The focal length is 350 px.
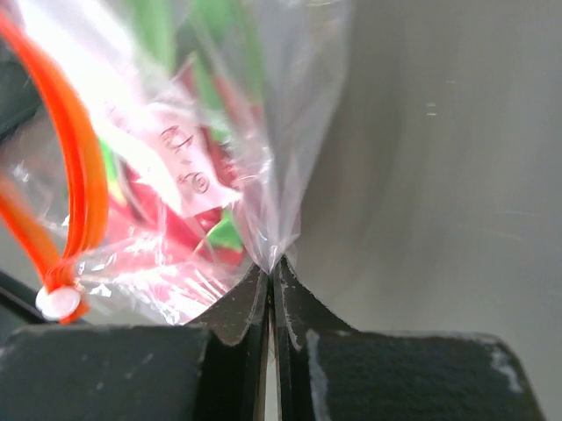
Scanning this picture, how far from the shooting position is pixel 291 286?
11.1cm

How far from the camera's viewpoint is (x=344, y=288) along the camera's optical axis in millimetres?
220

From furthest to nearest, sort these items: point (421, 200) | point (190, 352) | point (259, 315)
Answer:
point (421, 200), point (259, 315), point (190, 352)

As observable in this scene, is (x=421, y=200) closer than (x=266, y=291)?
No

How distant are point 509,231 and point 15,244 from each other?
46.5 cm

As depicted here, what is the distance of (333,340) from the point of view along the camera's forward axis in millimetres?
34

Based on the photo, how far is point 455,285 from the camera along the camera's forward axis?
0.630ft

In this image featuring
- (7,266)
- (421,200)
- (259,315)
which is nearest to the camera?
(259,315)

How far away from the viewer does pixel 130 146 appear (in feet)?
0.550

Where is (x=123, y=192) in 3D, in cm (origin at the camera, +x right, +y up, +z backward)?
(-7.6, 1.0, -16.5)

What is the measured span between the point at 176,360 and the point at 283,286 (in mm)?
80

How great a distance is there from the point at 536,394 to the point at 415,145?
14.6 cm

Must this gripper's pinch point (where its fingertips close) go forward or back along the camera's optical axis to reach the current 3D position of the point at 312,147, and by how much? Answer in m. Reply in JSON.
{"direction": "forward", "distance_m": 0.067}

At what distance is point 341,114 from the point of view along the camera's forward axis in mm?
214

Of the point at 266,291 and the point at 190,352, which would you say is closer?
the point at 190,352

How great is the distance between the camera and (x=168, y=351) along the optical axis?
0.033m

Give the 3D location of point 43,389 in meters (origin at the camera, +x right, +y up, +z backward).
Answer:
(-0.021, -0.016, -0.030)

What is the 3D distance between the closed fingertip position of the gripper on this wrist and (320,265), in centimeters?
8.4

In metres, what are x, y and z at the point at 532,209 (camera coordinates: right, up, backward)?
(0.129, 0.002, -0.174)

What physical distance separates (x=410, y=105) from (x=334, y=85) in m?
0.048

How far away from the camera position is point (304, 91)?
0.212m

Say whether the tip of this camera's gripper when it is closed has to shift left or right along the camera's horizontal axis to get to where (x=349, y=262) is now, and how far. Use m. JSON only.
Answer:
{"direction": "right", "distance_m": 0.047}

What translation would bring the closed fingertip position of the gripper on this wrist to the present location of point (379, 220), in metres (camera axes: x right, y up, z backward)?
(0.063, 0.016, -0.059)

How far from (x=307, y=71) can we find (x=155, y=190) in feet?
0.384

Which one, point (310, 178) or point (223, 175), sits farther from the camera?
point (310, 178)

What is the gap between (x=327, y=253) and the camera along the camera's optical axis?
0.223 metres

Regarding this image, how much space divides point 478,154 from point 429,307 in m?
0.090
